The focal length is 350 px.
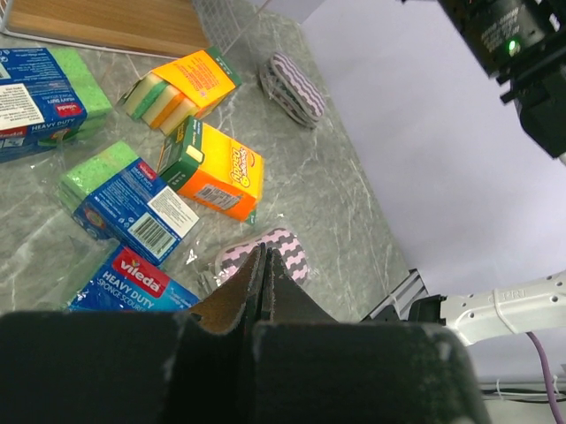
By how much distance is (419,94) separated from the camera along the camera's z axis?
0.772 m

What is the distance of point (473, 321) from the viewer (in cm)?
48.0

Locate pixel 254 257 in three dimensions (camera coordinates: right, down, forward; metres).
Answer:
(-0.010, 0.016, 0.129)

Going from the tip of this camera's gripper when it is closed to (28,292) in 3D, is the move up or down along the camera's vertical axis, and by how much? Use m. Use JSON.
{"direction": "down", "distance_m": 0.052}

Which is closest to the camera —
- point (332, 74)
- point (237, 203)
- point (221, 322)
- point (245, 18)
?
point (221, 322)

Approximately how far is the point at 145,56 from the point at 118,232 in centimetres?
30.2

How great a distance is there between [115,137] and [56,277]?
0.181 meters

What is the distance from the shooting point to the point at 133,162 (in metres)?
0.348

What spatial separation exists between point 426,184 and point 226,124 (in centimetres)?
49.1

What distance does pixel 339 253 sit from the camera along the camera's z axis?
65.4 centimetres

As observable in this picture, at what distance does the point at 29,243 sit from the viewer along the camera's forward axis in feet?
1.036

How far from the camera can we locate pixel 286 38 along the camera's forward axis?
2.688 feet

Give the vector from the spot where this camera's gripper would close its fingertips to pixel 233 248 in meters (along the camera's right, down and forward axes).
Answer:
(-0.053, 0.024, 0.272)

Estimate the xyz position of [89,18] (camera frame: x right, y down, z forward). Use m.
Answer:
(-0.243, -0.248, 0.433)

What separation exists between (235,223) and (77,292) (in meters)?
0.251

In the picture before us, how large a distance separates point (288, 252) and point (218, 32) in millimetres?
440

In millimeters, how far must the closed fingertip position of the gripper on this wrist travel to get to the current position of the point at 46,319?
117

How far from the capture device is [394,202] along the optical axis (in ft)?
2.787

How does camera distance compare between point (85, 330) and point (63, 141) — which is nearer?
point (85, 330)

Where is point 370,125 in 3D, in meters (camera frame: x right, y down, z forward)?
(0.220, -0.218, 0.852)

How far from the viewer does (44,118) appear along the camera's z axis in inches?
11.83

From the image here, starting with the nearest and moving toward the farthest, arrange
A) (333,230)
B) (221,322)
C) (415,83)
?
(221,322) < (333,230) < (415,83)

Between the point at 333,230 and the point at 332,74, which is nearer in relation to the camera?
the point at 333,230

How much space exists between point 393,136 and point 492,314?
481 mm

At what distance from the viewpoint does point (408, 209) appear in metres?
0.833

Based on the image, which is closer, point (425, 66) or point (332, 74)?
point (425, 66)

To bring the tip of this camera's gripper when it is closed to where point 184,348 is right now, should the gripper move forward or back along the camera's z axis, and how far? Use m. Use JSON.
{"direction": "back", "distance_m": 0.111}
